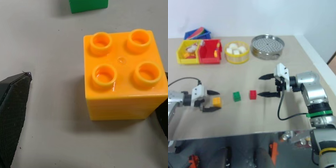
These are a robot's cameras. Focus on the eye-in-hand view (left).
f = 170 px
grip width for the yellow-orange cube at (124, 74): 1.4 in
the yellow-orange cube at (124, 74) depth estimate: 2.8 in
